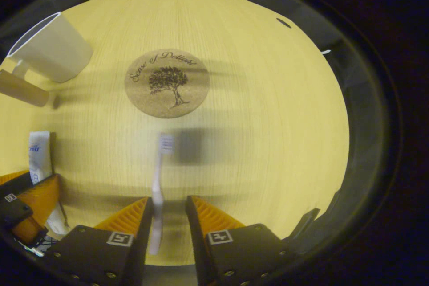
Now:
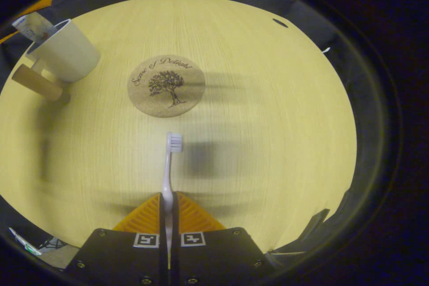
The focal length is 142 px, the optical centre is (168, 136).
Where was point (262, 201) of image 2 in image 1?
[260, 200]
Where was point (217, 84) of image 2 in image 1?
[221, 83]
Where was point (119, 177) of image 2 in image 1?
[118, 181]
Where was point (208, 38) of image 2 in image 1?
[212, 33]
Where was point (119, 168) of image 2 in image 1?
[118, 171]
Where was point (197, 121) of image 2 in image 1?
[200, 122]
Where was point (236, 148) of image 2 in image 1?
[239, 150]
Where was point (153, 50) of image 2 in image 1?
[153, 42]
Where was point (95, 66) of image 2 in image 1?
[87, 59]
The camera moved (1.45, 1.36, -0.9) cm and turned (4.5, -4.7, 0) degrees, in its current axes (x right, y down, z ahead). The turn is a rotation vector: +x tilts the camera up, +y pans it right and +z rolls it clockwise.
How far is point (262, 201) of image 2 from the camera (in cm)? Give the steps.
Same point in image 1: (260, 200)
Lens distortion: too large to triangulate
Depth by eye: about 13.3 cm
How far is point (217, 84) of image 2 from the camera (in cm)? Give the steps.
Same point in image 1: (221, 83)
Lens distortion: too large to triangulate
Depth by eye: about 15.7 cm
